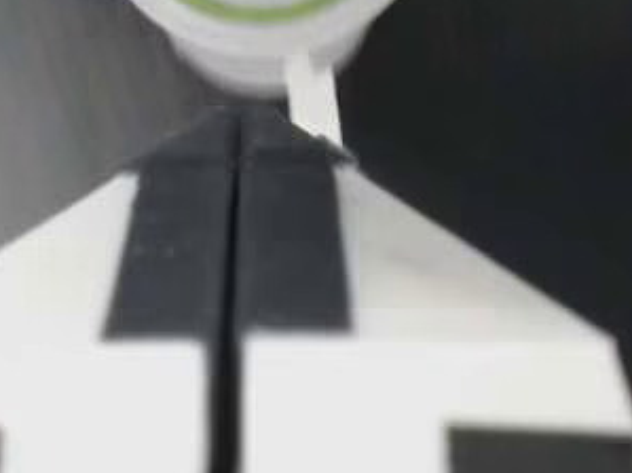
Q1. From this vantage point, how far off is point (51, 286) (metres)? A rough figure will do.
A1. It's roughly 0.08 m from the lens.

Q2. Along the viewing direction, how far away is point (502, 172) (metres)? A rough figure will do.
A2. Roughly 0.24 m.

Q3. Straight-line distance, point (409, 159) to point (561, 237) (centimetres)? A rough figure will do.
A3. The distance is about 3 cm.

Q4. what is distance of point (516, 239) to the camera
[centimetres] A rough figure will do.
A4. The depth is 24 cm.

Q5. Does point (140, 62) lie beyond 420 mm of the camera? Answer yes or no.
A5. no

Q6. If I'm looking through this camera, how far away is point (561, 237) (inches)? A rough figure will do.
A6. Close to 10 in.

